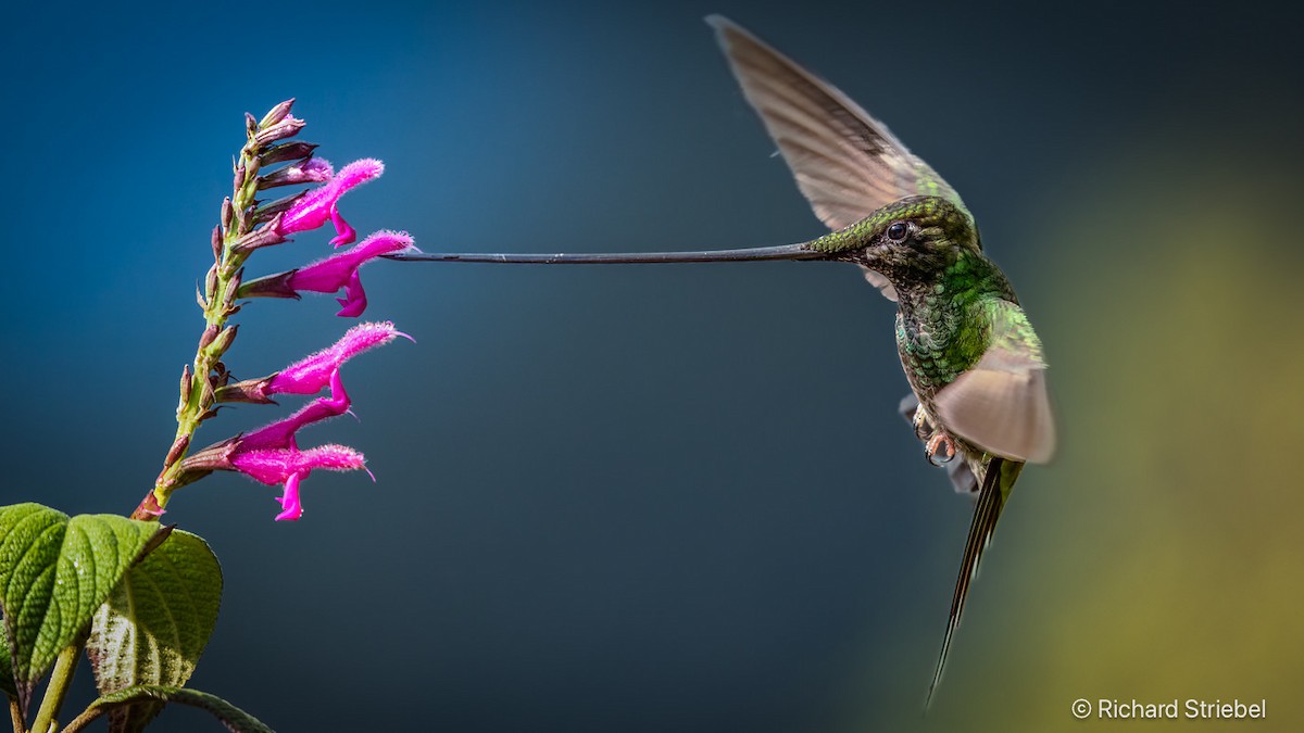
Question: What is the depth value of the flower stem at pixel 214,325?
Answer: 13.5 in

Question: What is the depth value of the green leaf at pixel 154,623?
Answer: 13.5 in

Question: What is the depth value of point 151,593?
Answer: 13.4 in

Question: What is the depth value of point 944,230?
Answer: 14.7 in

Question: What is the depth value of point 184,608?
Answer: 13.5 in

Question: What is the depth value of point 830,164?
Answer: 16.9 in

